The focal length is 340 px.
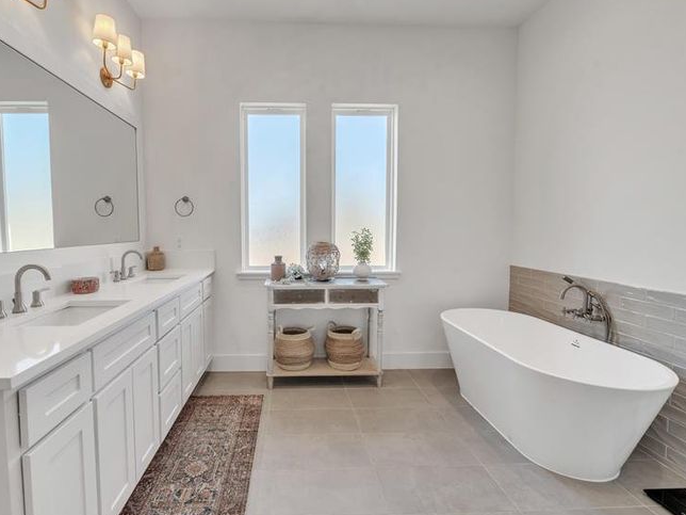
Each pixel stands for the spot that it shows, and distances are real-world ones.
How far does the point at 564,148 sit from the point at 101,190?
333 cm

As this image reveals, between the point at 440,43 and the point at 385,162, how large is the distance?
3.68 ft

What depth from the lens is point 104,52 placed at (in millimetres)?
1937

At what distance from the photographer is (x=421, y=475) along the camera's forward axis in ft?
6.17

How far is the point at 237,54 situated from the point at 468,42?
203 centimetres

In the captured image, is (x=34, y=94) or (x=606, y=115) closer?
(x=34, y=94)

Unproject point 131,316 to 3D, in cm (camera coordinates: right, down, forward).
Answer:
(-92, 25, 135)

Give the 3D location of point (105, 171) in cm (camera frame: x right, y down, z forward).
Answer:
(-164, -59, 209)

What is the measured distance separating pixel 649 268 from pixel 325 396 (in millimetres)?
2189

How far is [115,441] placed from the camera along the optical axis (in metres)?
1.30

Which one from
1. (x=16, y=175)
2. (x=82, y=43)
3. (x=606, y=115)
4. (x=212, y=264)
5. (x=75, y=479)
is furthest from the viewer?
(x=212, y=264)

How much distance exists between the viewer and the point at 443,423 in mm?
2369

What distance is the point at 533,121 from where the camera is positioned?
2.99m

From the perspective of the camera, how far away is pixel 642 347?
86.9 inches

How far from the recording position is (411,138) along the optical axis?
307cm

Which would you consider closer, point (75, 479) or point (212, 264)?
point (75, 479)

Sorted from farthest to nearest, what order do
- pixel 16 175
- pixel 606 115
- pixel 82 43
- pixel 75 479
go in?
pixel 606 115
pixel 82 43
pixel 16 175
pixel 75 479

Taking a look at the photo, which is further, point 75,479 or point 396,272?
point 396,272

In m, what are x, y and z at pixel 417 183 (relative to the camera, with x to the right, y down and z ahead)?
(0.63, -0.67, 3.11)

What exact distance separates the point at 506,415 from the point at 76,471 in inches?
86.2

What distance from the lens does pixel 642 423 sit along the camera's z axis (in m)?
1.81

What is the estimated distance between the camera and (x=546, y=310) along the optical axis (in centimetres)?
287

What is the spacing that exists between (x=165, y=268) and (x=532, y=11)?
3737 millimetres
